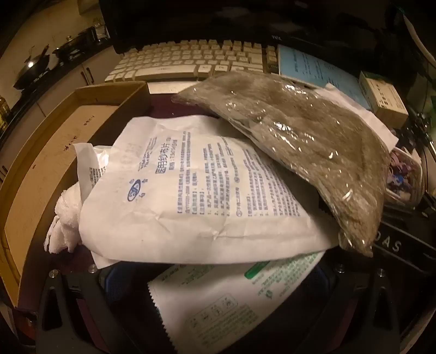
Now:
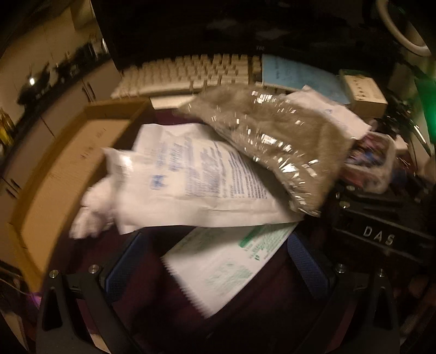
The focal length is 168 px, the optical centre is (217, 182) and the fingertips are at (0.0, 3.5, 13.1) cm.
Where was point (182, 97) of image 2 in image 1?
[185, 82]
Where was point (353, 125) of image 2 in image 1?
[382, 135]
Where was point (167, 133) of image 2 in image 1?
[160, 127]
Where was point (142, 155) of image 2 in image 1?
[123, 152]
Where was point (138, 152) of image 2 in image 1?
[118, 148]
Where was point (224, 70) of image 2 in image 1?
[235, 57]
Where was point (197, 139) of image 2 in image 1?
[199, 134]
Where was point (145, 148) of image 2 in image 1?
[129, 143]
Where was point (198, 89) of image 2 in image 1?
[205, 74]
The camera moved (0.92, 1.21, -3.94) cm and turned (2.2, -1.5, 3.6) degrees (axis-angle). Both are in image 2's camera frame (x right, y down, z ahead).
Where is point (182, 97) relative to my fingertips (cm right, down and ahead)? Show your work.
Match in image 1: (185, 82)
Lens distortion: too large to triangulate
Estimated depth ~ 25.7 cm
Right of the camera ~ -5.9 cm
Down from the camera ~ -14.6 cm
From the fingertips = (right, down, depth) - fingertips = (-5.9, -14.6, 25.7) - (0.0, 3.5, 13.1) = (-5.9, -18.1, 12.6) cm
Between the fingers? no
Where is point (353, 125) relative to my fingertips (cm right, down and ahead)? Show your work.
Match in image 1: (382, 135)
Lens distortion: too large to triangulate
Estimated depth ~ 14.5 cm
Right of the camera ~ 16.6 cm
Down from the camera ~ -6.9 cm
From the fingertips = (right, down, depth) - fingertips = (16.6, -6.9, 14.5) - (0.0, 3.5, 13.1) = (16.6, -10.4, 1.4) cm
Between the fingers? no
